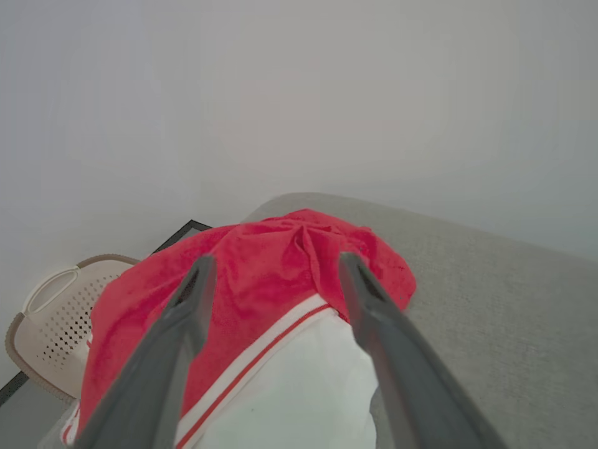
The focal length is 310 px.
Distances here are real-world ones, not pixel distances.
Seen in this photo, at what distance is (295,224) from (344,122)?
277 mm

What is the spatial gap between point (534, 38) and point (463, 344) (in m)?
0.329

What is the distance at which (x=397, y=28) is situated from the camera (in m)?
0.375

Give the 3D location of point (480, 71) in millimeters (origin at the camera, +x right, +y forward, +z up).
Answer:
(215, 366, 182)

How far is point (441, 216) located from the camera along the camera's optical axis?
496mm

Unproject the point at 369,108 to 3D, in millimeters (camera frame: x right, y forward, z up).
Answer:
(100, 447, 169)

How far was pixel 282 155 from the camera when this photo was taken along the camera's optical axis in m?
0.563

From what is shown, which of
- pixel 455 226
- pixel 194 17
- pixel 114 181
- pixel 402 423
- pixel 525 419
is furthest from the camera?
pixel 114 181

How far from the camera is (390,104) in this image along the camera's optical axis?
0.432 metres

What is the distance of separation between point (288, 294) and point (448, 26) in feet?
1.170

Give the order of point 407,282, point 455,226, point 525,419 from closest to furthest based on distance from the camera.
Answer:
point 525,419, point 407,282, point 455,226

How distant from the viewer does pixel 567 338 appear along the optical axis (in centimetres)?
26.2

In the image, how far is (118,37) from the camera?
1.575 ft

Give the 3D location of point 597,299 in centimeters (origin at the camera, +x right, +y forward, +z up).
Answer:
(28.5, 30.1, -7.2)

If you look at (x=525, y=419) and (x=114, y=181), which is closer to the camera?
(x=525, y=419)

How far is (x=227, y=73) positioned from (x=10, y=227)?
435mm

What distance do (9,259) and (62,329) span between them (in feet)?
0.516

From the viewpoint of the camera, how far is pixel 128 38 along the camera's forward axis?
50.0cm

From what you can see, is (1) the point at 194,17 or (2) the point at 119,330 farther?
(1) the point at 194,17

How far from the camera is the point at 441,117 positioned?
41.5 centimetres

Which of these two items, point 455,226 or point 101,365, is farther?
point 455,226

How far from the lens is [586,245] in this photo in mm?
432

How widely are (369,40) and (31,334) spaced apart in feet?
2.270
